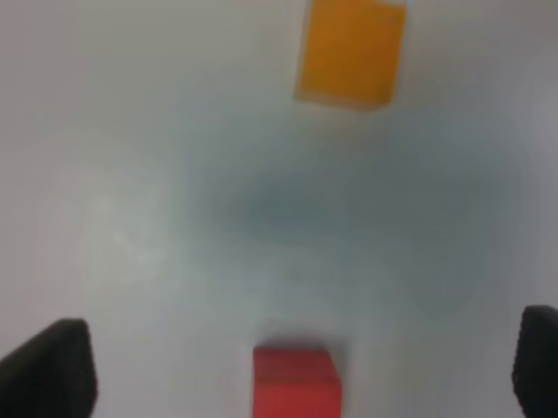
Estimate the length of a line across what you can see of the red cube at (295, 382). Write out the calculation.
True span: about 3.9 cm
Edge pixels: (254, 382), (341, 382)
Span in pixels = 341 - 254 = 87 px
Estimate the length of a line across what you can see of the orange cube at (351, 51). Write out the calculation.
True span: about 4.1 cm
Edge pixels: (302, 46), (398, 57)
Span in pixels = sqrt((398 - 302)^2 + (57 - 46)^2) = 97 px
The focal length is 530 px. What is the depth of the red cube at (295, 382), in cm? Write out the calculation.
Depth = focal length * true span / span in pixels = 530 * 3.9 / 87 = 23.8 cm
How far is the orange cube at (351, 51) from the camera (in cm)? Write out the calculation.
Depth = focal length * true span / span in pixels = 530 * 4.1 / 97 = 22.4 cm
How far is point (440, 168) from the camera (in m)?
0.270
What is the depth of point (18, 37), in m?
0.251
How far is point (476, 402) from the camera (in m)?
0.278
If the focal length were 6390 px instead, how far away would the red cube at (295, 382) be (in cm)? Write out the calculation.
Depth = focal length * true span / span in pixels = 6390 * 3.9 / 87 = 286.4 cm
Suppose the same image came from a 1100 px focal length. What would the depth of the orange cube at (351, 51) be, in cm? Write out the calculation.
Depth = focal length * true span / span in pixels = 1100 * 4.1 / 97 = 46.5 cm
